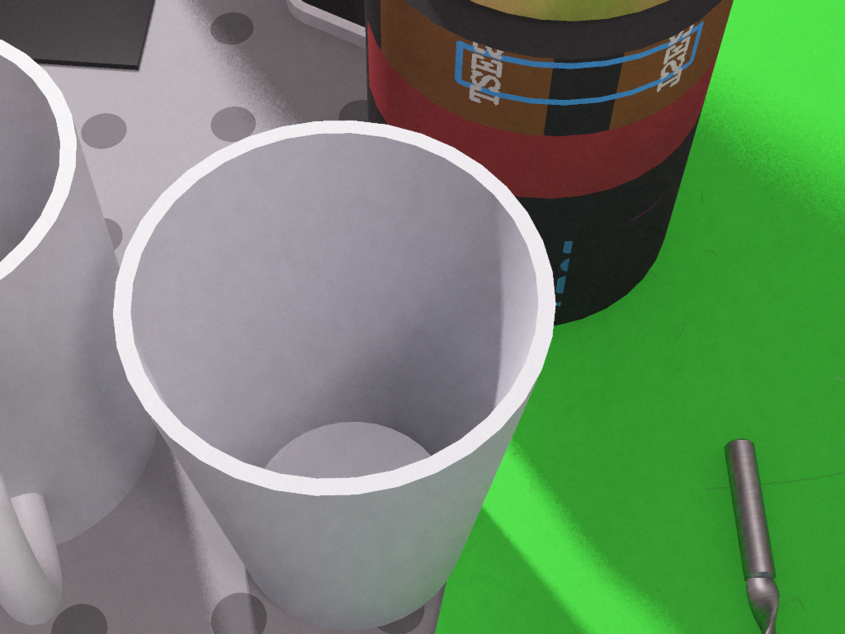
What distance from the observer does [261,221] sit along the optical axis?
27.6 cm

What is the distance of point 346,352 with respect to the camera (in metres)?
0.32

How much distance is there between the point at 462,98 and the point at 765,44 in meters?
0.16

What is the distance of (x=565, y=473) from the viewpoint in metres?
0.34

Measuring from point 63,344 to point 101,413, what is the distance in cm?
3.4

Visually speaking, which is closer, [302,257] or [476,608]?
[302,257]

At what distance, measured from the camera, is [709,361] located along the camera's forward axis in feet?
1.17

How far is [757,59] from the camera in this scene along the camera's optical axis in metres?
0.41

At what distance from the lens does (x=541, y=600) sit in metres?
0.32

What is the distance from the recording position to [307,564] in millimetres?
266

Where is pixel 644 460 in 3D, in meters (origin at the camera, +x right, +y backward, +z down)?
(0.055, -0.341, 0.035)

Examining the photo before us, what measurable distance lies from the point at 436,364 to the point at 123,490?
85 mm

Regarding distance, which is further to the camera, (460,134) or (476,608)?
(476,608)

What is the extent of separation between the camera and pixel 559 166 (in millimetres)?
295

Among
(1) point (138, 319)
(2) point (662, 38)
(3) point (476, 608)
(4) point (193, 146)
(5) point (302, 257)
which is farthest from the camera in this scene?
(4) point (193, 146)

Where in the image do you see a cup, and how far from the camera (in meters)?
[337, 354], 0.318 meters

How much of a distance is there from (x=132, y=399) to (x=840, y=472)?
17.1cm

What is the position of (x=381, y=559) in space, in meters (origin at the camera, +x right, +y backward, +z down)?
(-0.008, -0.265, 0.046)
